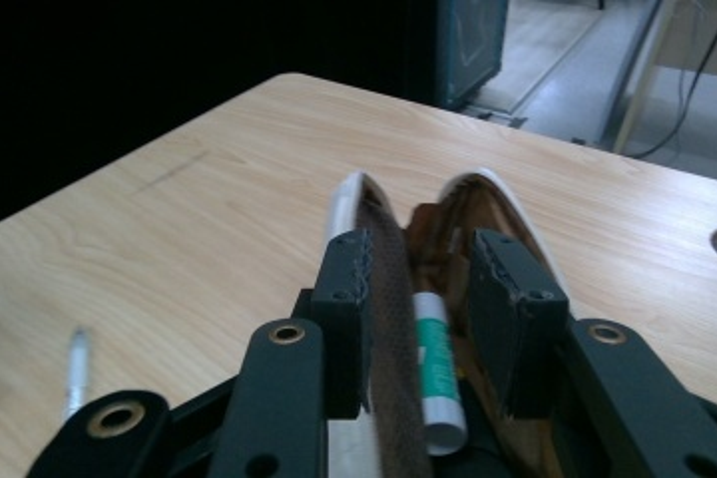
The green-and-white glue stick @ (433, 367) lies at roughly 21.1 centimeters from the camera.
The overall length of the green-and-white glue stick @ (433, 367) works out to 8.9 centimeters.
